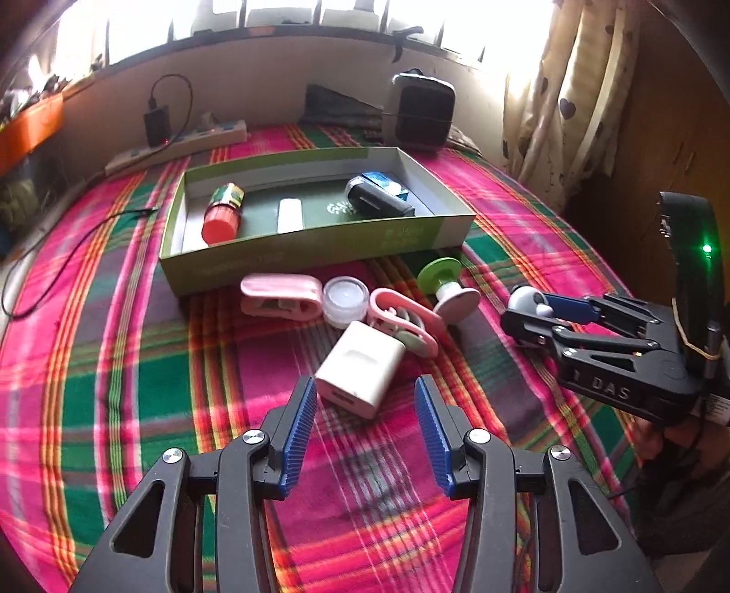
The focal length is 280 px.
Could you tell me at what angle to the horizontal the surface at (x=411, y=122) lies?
85 degrees
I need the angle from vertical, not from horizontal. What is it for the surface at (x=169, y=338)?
90 degrees
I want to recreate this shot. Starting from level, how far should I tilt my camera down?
47 degrees
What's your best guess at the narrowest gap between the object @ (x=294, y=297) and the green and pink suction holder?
6.4 cm
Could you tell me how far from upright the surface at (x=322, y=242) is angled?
2 degrees
